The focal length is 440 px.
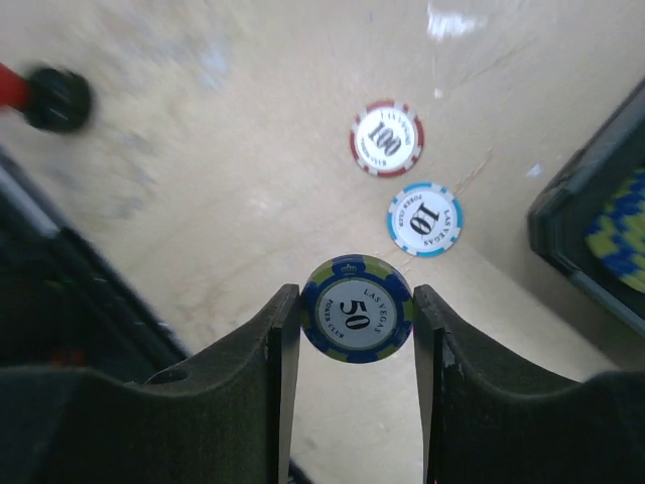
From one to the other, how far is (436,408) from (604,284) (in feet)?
0.38

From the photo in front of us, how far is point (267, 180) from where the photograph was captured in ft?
0.86

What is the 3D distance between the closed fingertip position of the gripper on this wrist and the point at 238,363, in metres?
0.07

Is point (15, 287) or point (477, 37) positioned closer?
point (477, 37)

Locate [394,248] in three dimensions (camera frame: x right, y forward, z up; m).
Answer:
(0.041, 0.243, -0.004)

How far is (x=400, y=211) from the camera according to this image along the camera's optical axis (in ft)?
0.78

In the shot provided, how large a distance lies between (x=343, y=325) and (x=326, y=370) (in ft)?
0.42

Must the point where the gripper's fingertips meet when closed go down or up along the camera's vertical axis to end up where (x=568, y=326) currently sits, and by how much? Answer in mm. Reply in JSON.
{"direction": "down", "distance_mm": 26}

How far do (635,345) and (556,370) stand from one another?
1.59 inches

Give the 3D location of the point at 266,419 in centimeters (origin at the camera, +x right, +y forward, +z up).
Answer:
(-1.1, 8.5, -3.4)

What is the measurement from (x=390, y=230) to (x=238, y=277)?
101 millimetres

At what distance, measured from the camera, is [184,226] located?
0.29 meters

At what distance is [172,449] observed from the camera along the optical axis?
0.05m

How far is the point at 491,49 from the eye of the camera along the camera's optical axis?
8.45 inches

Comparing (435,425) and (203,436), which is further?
(435,425)

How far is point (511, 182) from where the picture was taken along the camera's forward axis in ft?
0.72

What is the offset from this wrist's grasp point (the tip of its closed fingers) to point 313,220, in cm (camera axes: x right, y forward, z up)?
(-1.7, 10.8, 3.0)

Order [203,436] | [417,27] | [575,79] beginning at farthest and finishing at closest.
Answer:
1. [417,27]
2. [575,79]
3. [203,436]

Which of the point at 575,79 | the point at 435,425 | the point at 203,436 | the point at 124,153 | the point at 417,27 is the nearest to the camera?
the point at 203,436

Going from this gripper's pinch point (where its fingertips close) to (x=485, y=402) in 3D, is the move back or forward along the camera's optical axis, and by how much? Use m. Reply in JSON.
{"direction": "back", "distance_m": 0.092}

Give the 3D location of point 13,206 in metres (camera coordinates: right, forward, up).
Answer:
(-0.215, 0.325, 0.025)

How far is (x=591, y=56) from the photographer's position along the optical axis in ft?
0.66

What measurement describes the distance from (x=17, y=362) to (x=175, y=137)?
16.4 centimetres

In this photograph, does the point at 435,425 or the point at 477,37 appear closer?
the point at 435,425

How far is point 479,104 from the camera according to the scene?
21.9cm

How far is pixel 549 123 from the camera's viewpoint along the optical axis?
0.686ft

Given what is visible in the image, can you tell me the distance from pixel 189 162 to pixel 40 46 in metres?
0.13
